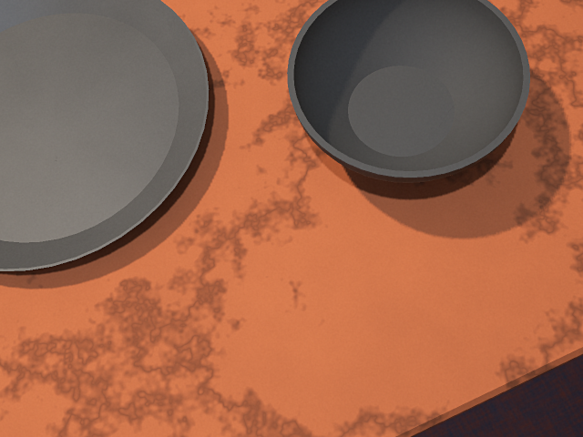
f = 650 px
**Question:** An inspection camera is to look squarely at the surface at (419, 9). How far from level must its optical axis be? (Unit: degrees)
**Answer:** 31°

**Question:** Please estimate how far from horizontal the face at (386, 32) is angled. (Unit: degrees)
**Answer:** 47°

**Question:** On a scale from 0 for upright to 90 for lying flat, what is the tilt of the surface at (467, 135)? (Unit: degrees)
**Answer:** 48°

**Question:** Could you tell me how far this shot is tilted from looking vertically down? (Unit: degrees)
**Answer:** 23°

